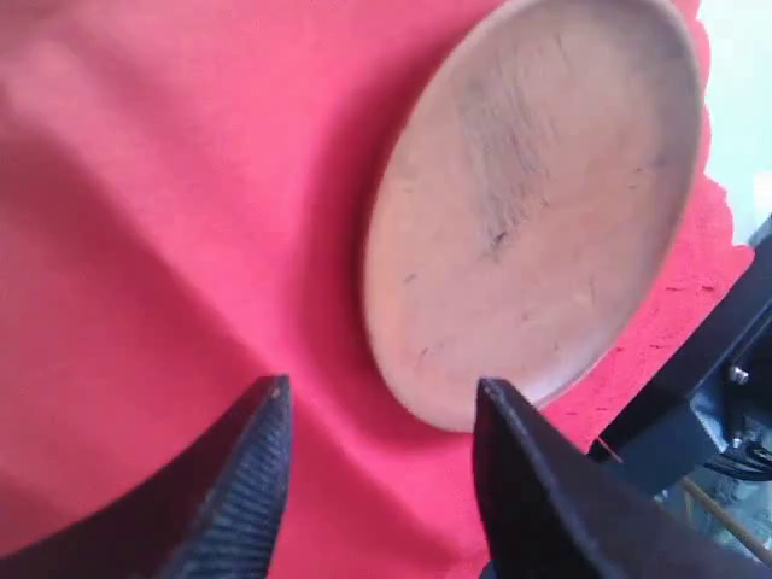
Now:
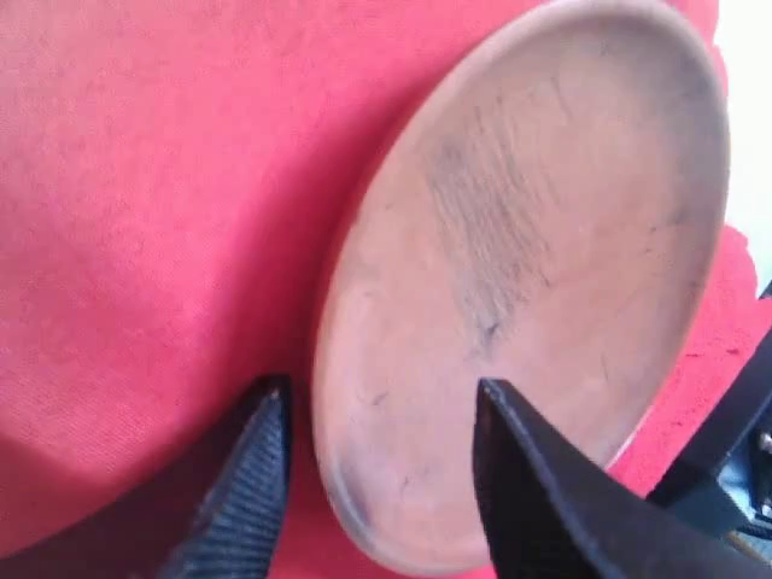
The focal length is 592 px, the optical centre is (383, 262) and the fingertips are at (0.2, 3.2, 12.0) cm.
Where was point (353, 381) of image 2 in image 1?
[392, 260]
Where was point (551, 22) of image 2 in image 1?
out of view
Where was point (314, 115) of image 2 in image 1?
[376, 49]
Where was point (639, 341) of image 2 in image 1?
[621, 262]
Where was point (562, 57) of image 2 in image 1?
[565, 18]
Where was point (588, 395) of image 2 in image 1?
[575, 305]
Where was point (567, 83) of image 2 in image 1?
[569, 40]
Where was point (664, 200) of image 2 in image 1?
[648, 145]
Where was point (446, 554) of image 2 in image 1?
[453, 412]
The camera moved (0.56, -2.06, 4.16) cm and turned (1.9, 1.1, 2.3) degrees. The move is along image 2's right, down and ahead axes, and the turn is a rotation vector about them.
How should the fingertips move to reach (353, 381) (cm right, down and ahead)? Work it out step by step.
Match in image 1: (392, 260)
Lens distortion: small
Without the rotation = (392, 260) rotated by (-1.9, -1.1, -2.3) degrees = (381, 279)
Disparity in y = 279 - 381 = -102 px
Pixels from centre = 279 - 262 = 17 px
Depth = (focal length * move down - pixels from centre * move ahead) / disparity = (592 * (-2.06) - 17 * 4.16) / (-102) = (-1219.52 - 70.72) / (-102) = -1290.24 / (-102) = 12.6 cm
Right of the camera = (x - centre x) * depth / focal length = (353 - 383) * 12.6 / 592 = -0.6 cm
Down from the camera = (y - centre y) * depth / focal length = (381 - 262) * 12.6 / 592 = 2.5 cm
From the fingertips = (right, down, depth) - fingertips = (-0.6, 2.5, 12.6) - (0.2, 3.2, 12.0) = (-0.8, -0.7, 0.6) cm
Between the fingers? maybe
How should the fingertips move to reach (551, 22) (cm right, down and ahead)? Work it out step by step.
Match in image 1: out of view, so can't triangulate
Depth ≈ 11.9 cm
Right of the camera = (x - centre x) * depth / focal length = (551 - 383) * 11.9 / 592 = 3.4 cm
Down from the camera = (y - centre y) * depth / focal length = (22 - 262) * 11.9 / 592 = -4.8 cm
From the fingertips = (right, down, depth) - fingertips = (3.4, -4.8, 11.9) - (0.2, 3.2, 12.0) = (3.2, -8.0, -0.1) cm
Between the fingers? no
